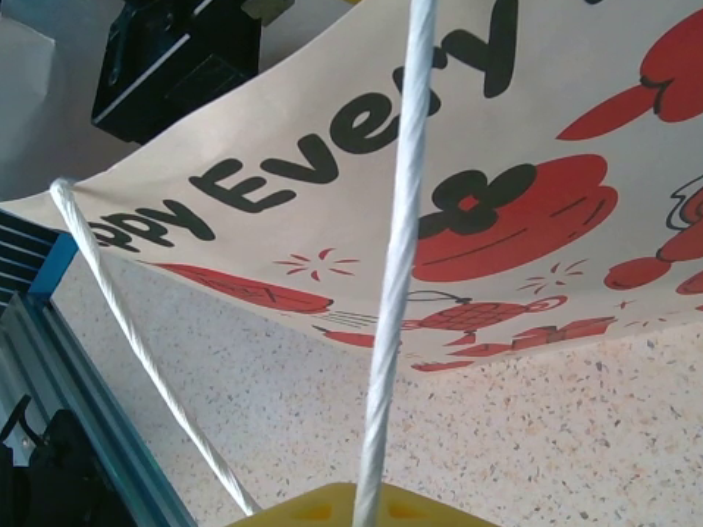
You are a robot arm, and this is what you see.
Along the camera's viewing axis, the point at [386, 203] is 13 cm out.
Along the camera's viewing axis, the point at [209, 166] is 12 cm out.
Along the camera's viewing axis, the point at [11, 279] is 68 cm out.
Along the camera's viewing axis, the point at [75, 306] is 60 cm out.
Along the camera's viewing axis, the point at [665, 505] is 26 cm out.
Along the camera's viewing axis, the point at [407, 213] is 8 cm out.
